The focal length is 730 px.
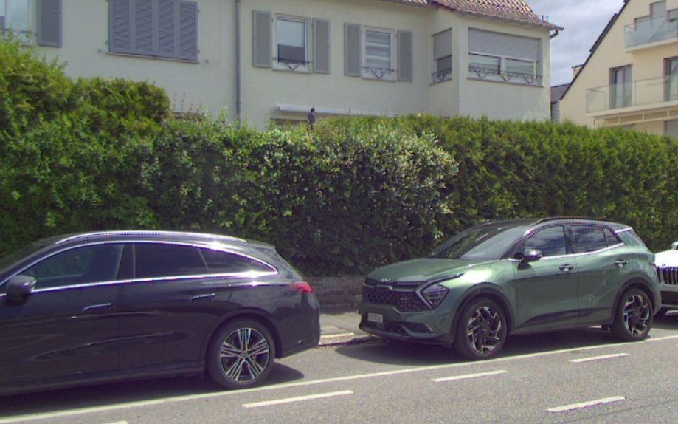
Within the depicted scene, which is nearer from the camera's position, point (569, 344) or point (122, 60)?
point (569, 344)

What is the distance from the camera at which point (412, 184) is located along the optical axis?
12.3 m

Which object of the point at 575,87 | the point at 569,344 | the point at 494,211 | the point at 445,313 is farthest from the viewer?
the point at 575,87

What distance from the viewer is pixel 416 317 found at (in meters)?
8.23

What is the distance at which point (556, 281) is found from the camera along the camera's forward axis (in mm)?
9180

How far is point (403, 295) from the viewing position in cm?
856

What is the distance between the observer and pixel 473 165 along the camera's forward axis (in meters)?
13.5

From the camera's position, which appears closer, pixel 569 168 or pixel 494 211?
pixel 494 211

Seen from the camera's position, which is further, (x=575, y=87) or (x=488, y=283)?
(x=575, y=87)

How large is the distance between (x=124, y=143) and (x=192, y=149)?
98cm

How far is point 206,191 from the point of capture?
10705mm

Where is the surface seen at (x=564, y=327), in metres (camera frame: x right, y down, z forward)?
(3.32, 1.64, 10.60)

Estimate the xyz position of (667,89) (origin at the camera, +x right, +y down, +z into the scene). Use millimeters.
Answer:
(15024, -5362, 32801)

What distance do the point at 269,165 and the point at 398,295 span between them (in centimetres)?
353

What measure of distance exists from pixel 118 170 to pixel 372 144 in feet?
13.1

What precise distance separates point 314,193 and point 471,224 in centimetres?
336

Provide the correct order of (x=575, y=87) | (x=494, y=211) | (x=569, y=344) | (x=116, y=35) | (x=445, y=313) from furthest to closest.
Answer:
(x=575, y=87), (x=116, y=35), (x=494, y=211), (x=569, y=344), (x=445, y=313)

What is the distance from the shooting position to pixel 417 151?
1233 centimetres

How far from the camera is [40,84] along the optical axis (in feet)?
32.1

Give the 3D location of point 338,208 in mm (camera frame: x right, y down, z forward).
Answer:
(-10, -49, 11635)

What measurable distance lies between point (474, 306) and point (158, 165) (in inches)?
189

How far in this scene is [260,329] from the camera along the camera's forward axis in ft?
23.7

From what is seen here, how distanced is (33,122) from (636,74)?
3023 cm
